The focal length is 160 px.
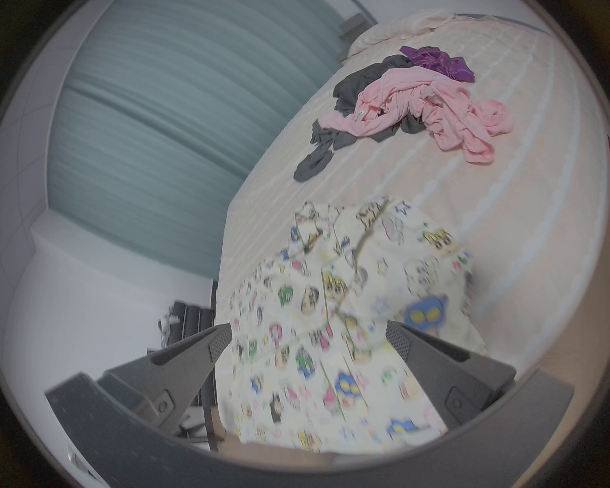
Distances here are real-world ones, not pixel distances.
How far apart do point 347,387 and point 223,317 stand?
0.572 m

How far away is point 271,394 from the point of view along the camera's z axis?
256 millimetres

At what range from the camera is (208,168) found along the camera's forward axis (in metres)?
1.323

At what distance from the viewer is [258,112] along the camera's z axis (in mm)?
1131

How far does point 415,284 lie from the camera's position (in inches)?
6.84

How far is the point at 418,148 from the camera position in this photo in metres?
0.228

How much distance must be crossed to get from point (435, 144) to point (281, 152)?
73.9 centimetres

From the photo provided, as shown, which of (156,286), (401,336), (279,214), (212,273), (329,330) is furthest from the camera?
(212,273)

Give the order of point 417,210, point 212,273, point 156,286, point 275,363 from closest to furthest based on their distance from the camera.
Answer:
1. point 417,210
2. point 275,363
3. point 156,286
4. point 212,273

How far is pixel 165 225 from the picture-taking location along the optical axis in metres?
1.524

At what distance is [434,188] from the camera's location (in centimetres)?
19.2

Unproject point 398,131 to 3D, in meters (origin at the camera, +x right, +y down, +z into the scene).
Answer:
(0.198, -0.236, 0.274)

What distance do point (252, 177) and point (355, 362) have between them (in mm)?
1165

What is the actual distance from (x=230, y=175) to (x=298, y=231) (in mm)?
1434

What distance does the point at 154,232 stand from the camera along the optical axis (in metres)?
1.511

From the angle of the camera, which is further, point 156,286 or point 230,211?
point 156,286

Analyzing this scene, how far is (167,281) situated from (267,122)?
216.7 centimetres

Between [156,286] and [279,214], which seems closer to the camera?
[279,214]

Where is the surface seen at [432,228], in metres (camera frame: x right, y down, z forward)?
(0.165, -0.020, 0.179)

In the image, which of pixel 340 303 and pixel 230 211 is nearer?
pixel 340 303

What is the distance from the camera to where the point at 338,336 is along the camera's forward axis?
0.723ft

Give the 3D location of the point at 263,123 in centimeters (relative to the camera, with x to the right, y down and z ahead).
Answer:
(-35.9, -104.6, 120.7)

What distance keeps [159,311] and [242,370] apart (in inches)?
86.77
